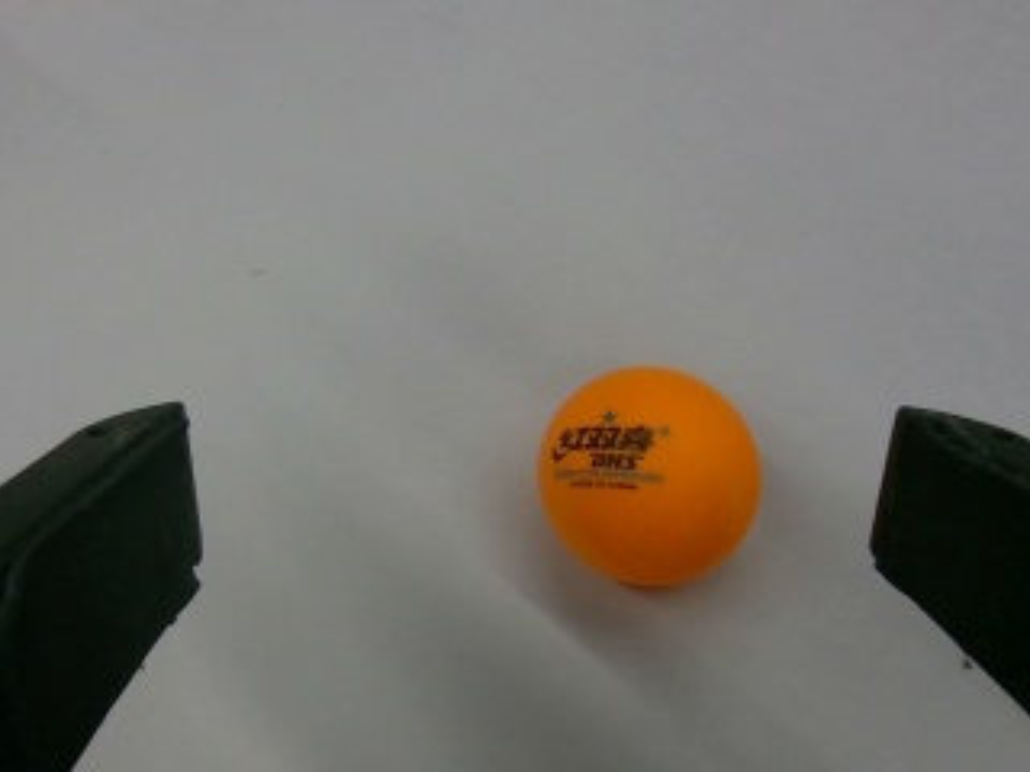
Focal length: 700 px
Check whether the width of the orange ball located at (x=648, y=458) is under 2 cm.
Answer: No
